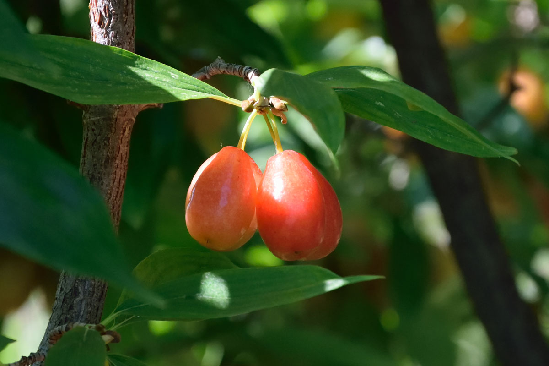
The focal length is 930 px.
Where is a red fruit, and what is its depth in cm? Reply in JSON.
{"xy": [297, 209], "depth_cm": 14.6}
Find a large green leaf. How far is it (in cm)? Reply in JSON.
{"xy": [238, 292], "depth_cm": 14.1}
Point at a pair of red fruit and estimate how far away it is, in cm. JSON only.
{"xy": [264, 205], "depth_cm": 14.9}
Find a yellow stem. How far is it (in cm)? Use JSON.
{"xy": [275, 132], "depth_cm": 16.1}
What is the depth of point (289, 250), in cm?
14.7
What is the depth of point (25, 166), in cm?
11.3
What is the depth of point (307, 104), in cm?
12.7
